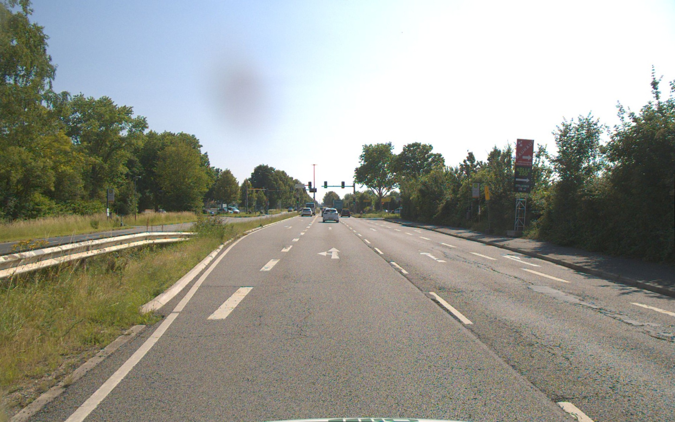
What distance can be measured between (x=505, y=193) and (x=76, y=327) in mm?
32918

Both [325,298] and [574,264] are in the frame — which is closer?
[325,298]

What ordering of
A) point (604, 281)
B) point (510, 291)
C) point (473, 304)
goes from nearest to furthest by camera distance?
1. point (473, 304)
2. point (510, 291)
3. point (604, 281)

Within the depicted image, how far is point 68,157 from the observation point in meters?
68.9

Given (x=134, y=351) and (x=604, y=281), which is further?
(x=604, y=281)

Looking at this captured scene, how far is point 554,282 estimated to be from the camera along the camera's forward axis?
13173 mm

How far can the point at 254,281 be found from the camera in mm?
12226

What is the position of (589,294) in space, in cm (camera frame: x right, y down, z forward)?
(494, 166, 1137)

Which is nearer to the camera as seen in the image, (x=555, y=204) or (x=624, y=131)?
(x=624, y=131)

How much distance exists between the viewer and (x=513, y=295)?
428 inches

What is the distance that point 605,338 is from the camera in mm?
7327

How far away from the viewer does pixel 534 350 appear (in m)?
6.60

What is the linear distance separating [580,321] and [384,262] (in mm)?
8347

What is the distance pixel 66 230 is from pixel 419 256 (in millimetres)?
31769

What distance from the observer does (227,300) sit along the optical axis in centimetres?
984

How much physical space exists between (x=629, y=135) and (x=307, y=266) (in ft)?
37.7

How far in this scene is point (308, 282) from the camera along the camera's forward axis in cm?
1221

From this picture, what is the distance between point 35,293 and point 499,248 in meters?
19.0

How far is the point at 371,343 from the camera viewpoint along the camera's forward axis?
272 inches

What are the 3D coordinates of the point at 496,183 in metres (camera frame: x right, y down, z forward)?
(10.61, -1.56, 39.27)

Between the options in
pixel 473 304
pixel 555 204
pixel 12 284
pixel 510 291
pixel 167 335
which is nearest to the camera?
pixel 167 335

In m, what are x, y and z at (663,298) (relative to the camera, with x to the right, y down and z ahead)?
(6.42, 1.72, 11.37)

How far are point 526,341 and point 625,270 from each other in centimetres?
977
